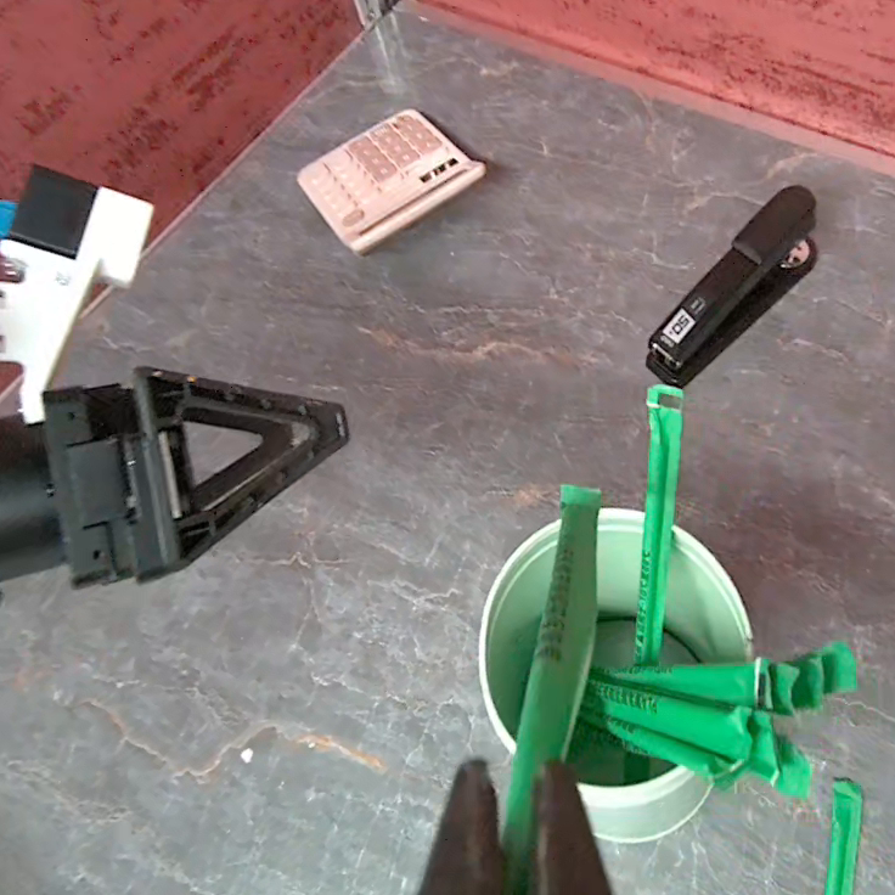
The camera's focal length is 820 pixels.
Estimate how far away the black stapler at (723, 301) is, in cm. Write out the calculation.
True size: about 14.6 cm
Edges: (652, 373), (814, 211)
Size in pixels = sqrt((814 - 652)^2 + (373 - 211)^2) = 229 px
Depth = focal length * true size / size in pixels = 820 * 14.6 / 229 = 52.3 cm
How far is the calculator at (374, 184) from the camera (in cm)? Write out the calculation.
True size: about 11.9 cm
Edges: (322, 217), (447, 139)
Size in pixels = sqrt((447 - 322)^2 + (217 - 139)^2) = 147 px
Depth = focal length * true size / size in pixels = 820 * 11.9 / 147 = 66.4 cm
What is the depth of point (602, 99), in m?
0.716
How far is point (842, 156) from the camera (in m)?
0.644
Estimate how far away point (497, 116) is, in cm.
72.1
